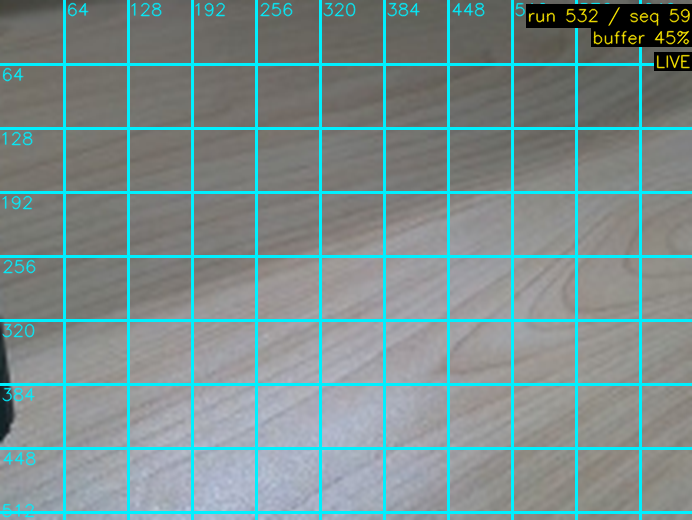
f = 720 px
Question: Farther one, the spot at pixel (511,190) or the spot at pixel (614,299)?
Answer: spot at pixel (511,190)

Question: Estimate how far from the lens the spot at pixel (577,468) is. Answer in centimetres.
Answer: 13.4

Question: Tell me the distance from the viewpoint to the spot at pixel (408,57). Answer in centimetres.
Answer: 26.6

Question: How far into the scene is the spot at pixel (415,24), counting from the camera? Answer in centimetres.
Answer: 29.3

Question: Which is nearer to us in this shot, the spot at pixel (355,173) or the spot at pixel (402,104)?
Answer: spot at pixel (355,173)

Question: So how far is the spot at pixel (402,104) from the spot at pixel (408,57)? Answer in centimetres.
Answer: 3.8

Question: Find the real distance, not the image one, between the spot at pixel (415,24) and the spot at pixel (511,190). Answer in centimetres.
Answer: 11.8

